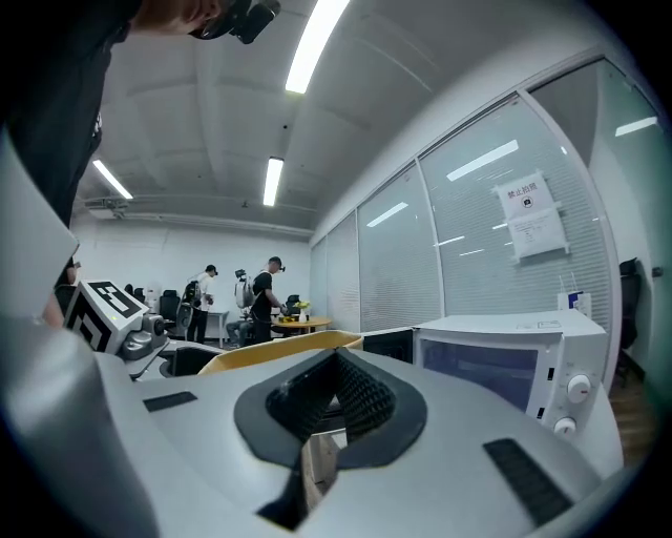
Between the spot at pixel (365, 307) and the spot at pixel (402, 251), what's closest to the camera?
spot at pixel (402, 251)

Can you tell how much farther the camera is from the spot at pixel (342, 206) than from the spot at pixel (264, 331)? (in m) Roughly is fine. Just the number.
0.6

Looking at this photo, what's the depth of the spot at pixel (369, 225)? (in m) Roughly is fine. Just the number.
1.8

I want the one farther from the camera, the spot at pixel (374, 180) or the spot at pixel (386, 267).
spot at pixel (374, 180)

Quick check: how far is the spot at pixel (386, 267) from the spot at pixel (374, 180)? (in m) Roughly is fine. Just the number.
1.1

